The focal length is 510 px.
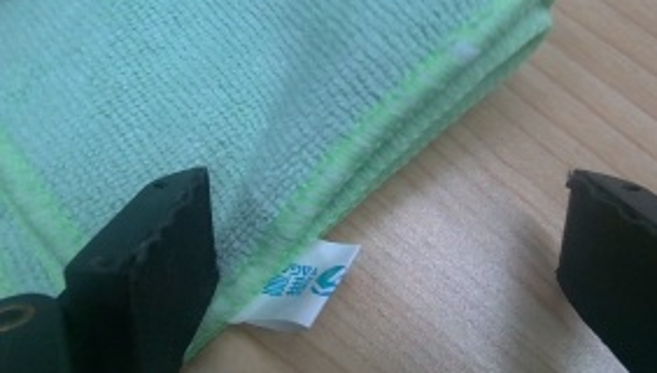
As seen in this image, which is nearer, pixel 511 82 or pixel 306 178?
pixel 306 178

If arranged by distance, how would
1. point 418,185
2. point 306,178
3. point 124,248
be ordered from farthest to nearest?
point 418,185
point 306,178
point 124,248

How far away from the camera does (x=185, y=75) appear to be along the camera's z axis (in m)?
0.103

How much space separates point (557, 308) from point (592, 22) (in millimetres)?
77

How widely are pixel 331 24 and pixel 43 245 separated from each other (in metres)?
0.069

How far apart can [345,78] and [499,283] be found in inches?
2.13

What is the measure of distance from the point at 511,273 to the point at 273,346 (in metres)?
0.052

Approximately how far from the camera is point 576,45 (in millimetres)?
128

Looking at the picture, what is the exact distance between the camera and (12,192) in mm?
101

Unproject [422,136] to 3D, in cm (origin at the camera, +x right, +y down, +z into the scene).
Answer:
(2.0, -1.1, 10.8)

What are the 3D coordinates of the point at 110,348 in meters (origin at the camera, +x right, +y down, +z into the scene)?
(-0.027, 0.020, 0.064)

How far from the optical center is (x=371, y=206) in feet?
0.377

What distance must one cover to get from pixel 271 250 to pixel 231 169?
17 mm

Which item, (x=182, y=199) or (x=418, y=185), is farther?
(x=418, y=185)

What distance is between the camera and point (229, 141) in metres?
0.098

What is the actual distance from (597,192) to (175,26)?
0.086 metres

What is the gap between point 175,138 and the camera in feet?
0.327

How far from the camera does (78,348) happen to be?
0.206 ft

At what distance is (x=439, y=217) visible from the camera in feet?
0.371

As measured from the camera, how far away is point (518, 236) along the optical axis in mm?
110

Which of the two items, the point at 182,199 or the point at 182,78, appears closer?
the point at 182,199

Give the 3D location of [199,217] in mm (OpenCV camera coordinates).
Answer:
(-21, 5, 83)

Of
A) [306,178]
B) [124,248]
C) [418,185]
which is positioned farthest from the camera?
[418,185]
